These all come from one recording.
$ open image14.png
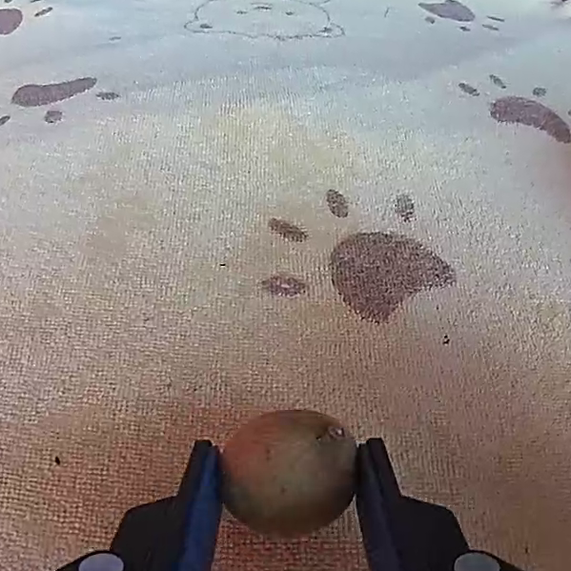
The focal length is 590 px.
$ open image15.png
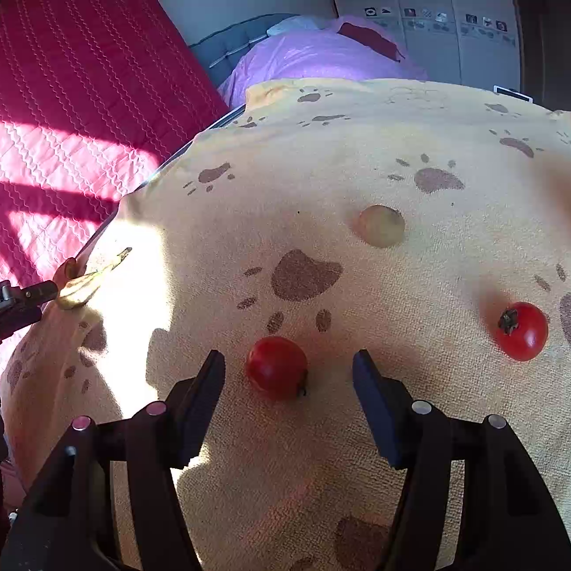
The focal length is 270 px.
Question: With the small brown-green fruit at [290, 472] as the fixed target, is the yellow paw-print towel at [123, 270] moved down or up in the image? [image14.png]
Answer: down

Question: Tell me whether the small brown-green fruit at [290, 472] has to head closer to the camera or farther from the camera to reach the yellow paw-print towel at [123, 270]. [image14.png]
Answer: farther

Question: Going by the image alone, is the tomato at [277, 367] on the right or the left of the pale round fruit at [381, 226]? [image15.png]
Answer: left

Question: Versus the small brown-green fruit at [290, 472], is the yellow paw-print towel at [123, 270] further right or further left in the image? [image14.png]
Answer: left

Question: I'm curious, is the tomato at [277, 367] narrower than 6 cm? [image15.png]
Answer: yes

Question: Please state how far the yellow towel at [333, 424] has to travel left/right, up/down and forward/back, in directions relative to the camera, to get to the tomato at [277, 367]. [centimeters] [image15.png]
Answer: left: 2.5 cm; up: 2.7 cm; forward: 0.4 cm

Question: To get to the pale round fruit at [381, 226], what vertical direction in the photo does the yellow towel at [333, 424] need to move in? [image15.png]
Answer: up

